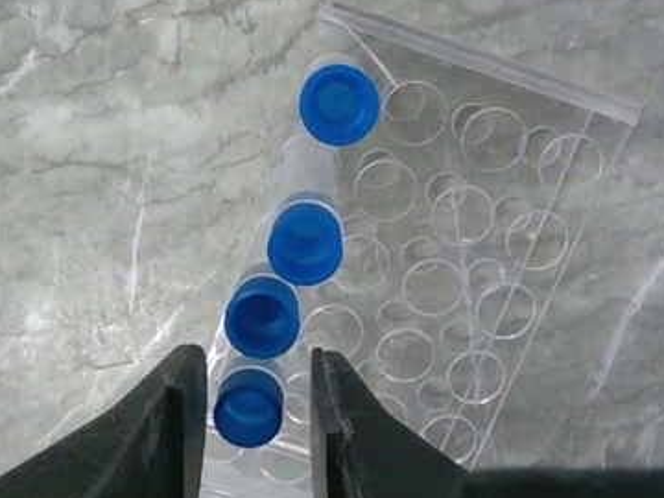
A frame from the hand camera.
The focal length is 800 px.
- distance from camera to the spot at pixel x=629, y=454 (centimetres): 24.6
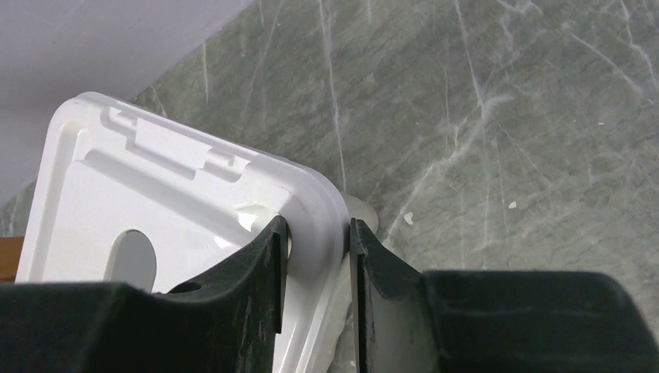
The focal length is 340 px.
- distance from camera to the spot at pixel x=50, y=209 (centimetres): 20.6
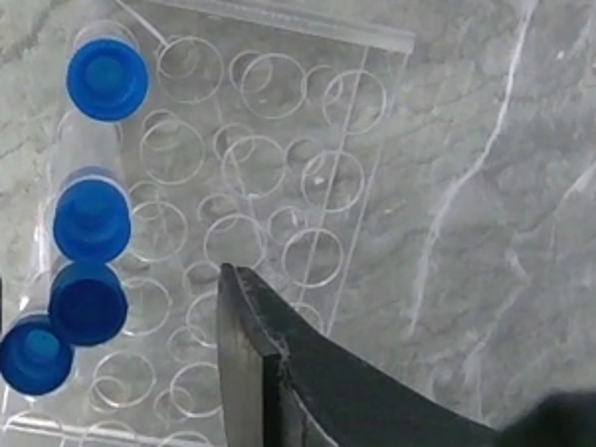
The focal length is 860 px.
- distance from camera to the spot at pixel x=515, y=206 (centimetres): 25.3
